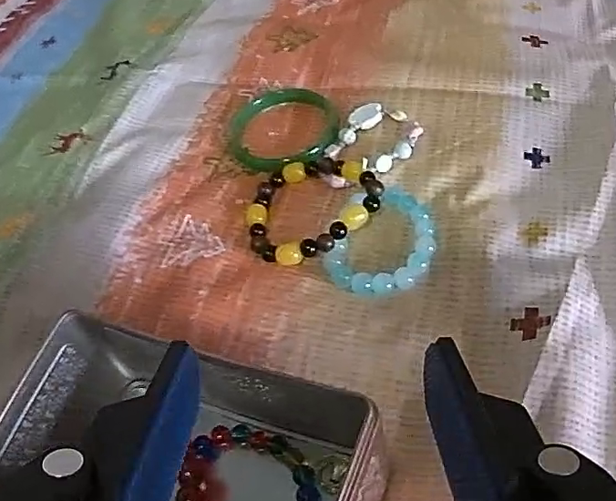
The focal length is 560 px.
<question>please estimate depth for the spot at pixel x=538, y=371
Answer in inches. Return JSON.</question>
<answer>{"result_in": 9.1}</answer>
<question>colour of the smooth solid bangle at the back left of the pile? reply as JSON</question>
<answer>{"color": "green"}</answer>
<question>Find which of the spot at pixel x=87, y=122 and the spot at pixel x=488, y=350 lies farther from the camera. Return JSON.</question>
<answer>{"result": "spot at pixel x=87, y=122"}</answer>
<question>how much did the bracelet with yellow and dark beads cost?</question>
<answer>Can't tell its price from the photo.</answer>
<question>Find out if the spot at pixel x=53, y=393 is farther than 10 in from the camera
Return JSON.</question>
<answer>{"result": false}</answer>
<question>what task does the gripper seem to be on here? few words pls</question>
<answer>sorting bracelets with a box</answer>
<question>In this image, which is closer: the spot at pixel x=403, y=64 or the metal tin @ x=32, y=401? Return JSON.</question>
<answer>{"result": "metal tin @ x=32, y=401"}</answer>
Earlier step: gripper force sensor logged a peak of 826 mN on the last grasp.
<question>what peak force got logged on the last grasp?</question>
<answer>The logged peak was 826 mN.</answer>
